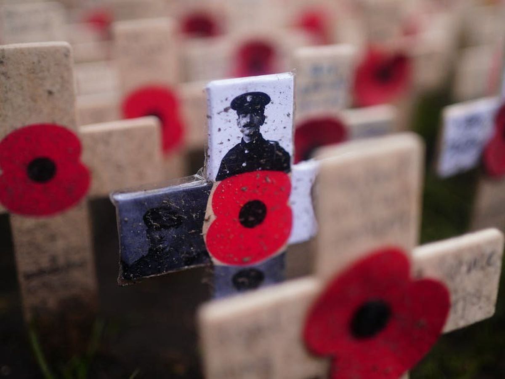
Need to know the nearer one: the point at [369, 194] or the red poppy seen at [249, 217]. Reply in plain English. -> Out of the point at [369, 194] and the red poppy seen at [249, 217], closest to the camera is the point at [369, 194].
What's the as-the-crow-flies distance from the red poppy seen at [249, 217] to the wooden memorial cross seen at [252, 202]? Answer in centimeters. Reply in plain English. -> Measured point to point, the red poppy seen at [249, 217] and the wooden memorial cross seen at [252, 202] are 0.4 centimeters apart.
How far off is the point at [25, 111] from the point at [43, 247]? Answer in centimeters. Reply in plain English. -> The point at [25, 111] lies at a distance from the point at [43, 247] of about 4.3 centimeters.
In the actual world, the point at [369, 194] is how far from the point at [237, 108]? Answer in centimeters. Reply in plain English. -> The straight-line distance between the point at [369, 194] and the point at [237, 108] is 4.1 centimeters.
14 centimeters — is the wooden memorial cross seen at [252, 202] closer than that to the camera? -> nope
